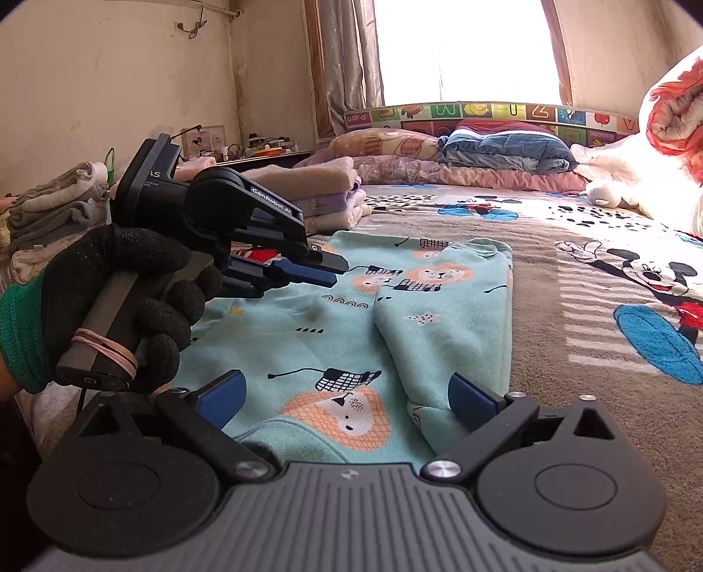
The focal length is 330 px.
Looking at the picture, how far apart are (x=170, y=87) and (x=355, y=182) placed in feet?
6.392

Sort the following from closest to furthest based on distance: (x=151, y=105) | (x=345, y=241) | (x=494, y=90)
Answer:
(x=345, y=241) < (x=494, y=90) < (x=151, y=105)

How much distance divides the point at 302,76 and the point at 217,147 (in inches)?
30.89

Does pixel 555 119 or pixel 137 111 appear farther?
pixel 137 111

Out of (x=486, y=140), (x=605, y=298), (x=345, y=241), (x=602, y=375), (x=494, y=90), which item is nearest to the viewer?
(x=602, y=375)

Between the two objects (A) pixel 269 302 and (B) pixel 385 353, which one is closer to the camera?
(B) pixel 385 353

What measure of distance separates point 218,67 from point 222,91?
0.213 meters

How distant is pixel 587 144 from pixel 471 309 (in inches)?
66.53

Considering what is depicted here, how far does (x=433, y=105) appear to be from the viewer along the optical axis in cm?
151.4

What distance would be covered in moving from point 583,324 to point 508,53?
1.790 metres

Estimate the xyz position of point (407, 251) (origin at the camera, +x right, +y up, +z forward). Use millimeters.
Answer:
(80, 61, 427)

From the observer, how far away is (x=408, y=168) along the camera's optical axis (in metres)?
1.296

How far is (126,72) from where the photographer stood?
1311mm

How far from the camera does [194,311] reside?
18.4 centimetres

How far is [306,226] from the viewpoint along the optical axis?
59.3 centimetres

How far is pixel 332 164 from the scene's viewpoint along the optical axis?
0.560 m

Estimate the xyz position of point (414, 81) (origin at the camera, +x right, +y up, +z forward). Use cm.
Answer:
(38.0, 122.8, 154.8)

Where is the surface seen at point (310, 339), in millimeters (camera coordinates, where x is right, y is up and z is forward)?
(-28, -32, 248)

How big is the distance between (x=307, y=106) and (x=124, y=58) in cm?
132.2

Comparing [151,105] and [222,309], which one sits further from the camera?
[151,105]

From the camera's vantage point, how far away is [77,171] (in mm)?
435

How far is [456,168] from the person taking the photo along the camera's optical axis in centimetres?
119.7

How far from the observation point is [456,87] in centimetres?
146.7
